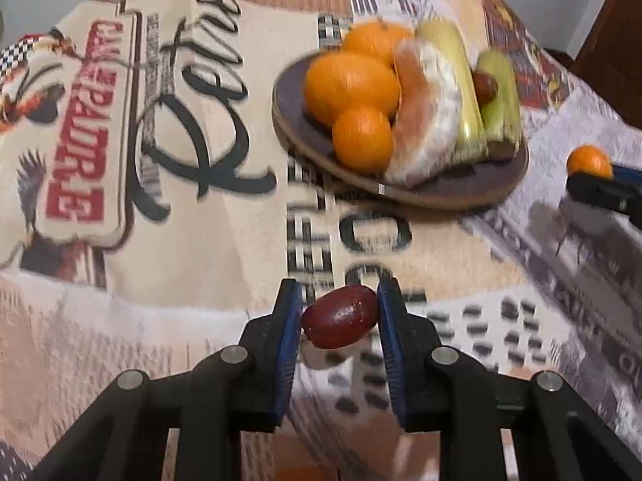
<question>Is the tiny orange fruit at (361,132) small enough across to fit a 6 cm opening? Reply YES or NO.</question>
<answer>YES</answer>
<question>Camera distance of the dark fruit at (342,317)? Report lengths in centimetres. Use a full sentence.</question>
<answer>The distance from the camera to the dark fruit at (342,317) is 12.1 cm.</answer>
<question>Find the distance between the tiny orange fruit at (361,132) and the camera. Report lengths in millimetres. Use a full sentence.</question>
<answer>The tiny orange fruit at (361,132) has a depth from the camera of 181 mm.</answer>
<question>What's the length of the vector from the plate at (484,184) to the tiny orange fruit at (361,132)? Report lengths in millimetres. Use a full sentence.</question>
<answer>distance from the plate at (484,184) to the tiny orange fruit at (361,132) is roughly 90 mm</answer>
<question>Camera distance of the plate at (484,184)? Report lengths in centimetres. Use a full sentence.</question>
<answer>The plate at (484,184) appears at a camera distance of 21.1 cm.</answer>
